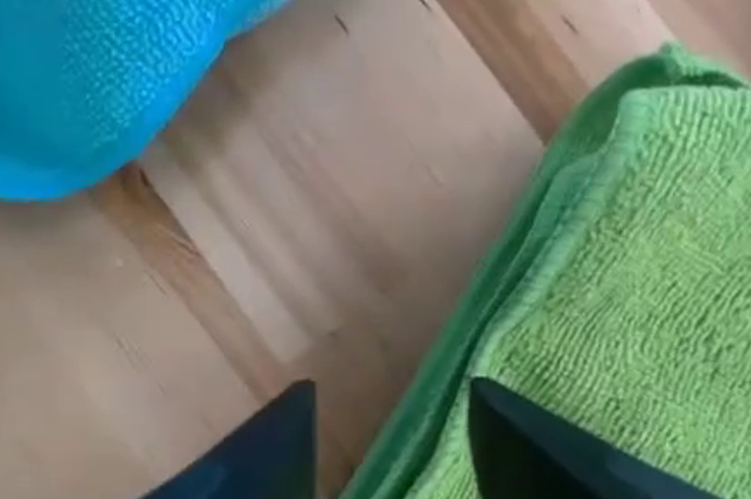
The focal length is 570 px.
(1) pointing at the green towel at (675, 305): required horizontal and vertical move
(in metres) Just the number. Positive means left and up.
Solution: -0.068, +0.010
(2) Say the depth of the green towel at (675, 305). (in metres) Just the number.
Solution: 0.130
